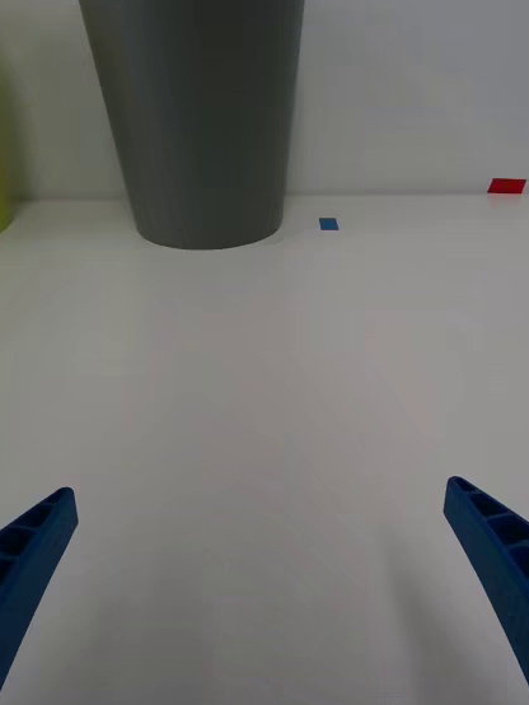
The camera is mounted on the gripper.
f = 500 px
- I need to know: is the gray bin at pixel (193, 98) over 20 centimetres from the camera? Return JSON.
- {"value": true}
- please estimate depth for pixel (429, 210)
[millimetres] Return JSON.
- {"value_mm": 575}
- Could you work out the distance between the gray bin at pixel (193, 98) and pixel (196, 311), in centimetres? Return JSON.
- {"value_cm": 17.3}
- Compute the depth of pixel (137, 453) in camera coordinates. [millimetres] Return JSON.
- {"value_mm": 257}
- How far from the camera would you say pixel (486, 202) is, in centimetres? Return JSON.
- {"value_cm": 60.2}
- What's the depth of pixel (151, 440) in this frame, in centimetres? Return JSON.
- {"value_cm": 26.4}
